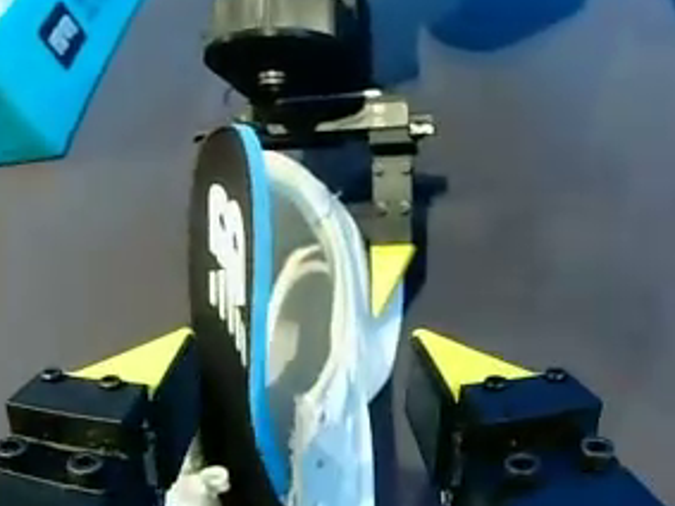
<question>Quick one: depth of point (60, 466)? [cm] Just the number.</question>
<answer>7.0</answer>
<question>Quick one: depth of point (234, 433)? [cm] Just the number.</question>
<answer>17.0</answer>
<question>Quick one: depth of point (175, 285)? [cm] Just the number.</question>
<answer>33.7</answer>
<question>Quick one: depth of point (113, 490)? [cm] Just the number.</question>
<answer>6.9</answer>
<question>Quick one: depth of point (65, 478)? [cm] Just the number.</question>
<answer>6.8</answer>
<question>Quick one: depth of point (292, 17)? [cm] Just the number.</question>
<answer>19.1</answer>
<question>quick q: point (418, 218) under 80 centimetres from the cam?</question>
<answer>Yes.</answer>
